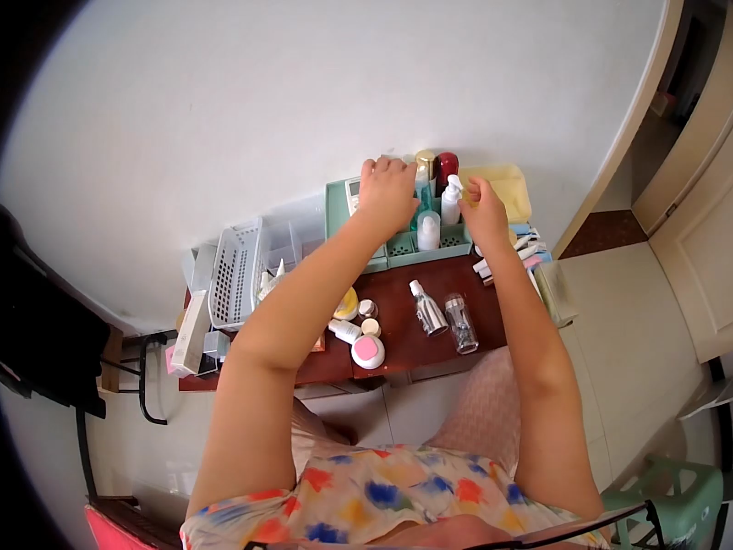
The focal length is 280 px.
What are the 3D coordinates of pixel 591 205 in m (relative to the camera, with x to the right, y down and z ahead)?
(0.714, -0.237, 0.672)

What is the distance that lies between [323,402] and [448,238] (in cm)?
72.5

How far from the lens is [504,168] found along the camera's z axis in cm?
58.6

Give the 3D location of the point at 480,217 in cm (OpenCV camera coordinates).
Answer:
(17.3, -9.1, 40.4)

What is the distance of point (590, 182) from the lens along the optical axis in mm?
584

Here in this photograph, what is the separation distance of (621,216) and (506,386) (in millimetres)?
1462

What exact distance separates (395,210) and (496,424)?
40.5cm

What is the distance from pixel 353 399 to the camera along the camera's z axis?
94.4 cm

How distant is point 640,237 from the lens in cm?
100.5

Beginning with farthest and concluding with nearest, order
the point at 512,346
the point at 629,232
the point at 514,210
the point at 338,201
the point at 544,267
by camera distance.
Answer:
the point at 629,232 → the point at 514,210 → the point at 338,201 → the point at 544,267 → the point at 512,346

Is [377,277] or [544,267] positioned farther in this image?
[377,277]

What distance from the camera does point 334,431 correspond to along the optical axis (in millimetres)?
883

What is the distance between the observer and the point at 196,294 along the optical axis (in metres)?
0.59

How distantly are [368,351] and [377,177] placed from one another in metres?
0.28

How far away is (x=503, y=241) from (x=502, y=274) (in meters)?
0.05

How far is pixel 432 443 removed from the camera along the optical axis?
0.49 meters

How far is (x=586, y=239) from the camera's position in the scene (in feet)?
3.50

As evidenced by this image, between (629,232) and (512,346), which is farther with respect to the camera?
(629,232)

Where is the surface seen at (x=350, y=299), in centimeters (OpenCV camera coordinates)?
(-3.0, 4.6, 52.8)

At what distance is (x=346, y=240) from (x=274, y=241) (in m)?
0.39

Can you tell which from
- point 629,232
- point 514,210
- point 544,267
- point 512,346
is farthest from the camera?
point 629,232

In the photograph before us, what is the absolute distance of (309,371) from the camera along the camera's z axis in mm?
557

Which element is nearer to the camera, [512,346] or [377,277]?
[512,346]
